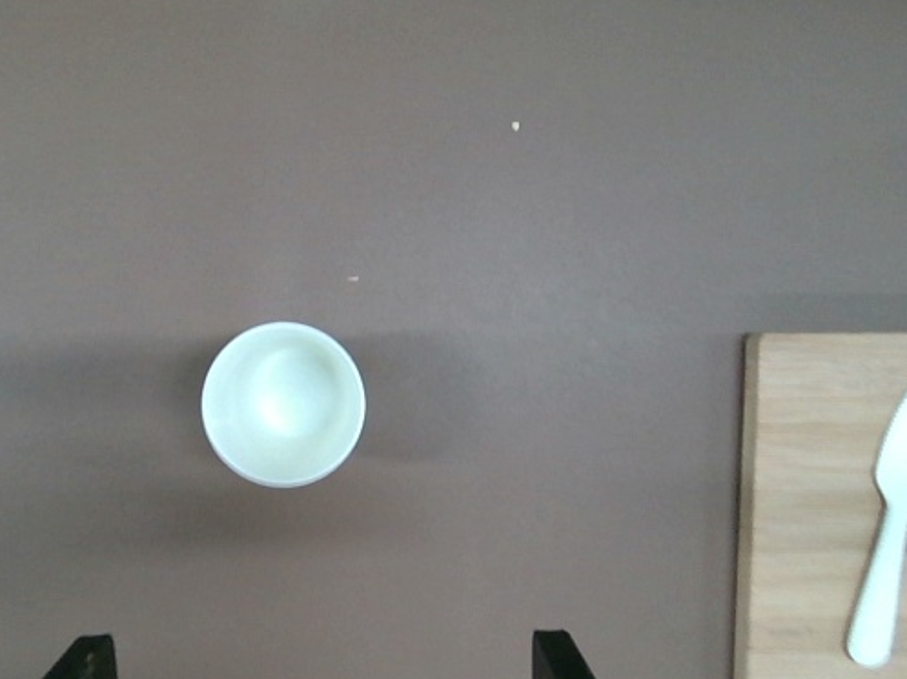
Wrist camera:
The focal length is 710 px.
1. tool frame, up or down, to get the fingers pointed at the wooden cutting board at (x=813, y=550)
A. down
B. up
A.
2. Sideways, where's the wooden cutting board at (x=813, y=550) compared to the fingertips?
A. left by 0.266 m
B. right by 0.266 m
B.
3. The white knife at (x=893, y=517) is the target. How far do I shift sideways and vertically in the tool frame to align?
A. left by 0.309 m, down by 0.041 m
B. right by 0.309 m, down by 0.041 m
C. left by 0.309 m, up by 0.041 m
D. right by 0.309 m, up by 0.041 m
B.
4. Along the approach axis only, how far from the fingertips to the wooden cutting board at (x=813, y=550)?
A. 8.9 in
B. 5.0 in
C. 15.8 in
A.
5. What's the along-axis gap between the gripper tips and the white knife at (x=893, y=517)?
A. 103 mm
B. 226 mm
B.
